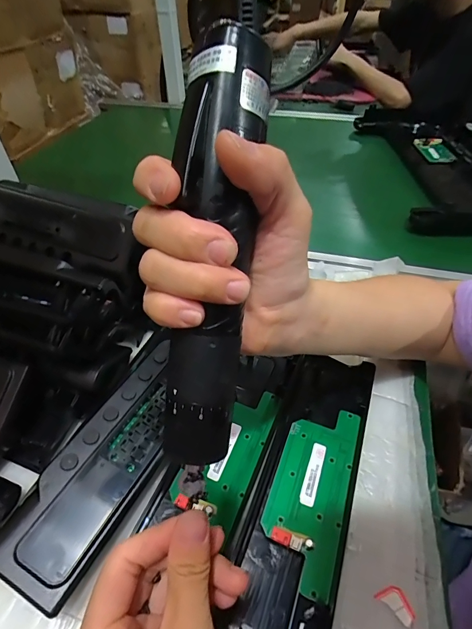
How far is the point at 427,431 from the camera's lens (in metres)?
0.314

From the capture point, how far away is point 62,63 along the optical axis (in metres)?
1.238

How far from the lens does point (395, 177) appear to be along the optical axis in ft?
2.277

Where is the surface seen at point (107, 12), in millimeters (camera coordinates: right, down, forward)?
(-598, -1404, 1637)

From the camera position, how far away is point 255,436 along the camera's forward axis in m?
0.298

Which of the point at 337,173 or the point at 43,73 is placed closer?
the point at 337,173

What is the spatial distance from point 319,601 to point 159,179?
0.261 meters

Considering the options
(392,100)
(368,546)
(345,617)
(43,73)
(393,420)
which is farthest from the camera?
(43,73)

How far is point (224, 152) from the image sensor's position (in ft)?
0.435

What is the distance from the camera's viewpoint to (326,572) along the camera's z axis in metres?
0.231

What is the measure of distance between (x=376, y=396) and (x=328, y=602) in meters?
0.172

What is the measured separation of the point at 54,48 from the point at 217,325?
57.80 inches

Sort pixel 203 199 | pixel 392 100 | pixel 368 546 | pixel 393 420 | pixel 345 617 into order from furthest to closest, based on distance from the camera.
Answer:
pixel 392 100
pixel 393 420
pixel 368 546
pixel 345 617
pixel 203 199

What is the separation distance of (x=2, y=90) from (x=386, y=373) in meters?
1.242

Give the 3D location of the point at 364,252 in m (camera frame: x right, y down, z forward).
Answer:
(0.217, -0.105, 0.594)

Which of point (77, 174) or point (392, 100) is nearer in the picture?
point (392, 100)

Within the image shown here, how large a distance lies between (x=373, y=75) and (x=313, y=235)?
2.356 ft

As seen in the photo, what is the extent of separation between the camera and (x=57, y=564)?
0.215m

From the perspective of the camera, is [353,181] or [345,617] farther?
[353,181]

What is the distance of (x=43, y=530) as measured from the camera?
226 millimetres

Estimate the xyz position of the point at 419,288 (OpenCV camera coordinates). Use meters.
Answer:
(0.161, -0.023, 0.309)

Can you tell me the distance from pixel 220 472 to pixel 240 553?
0.055 meters

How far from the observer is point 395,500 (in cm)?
27.3
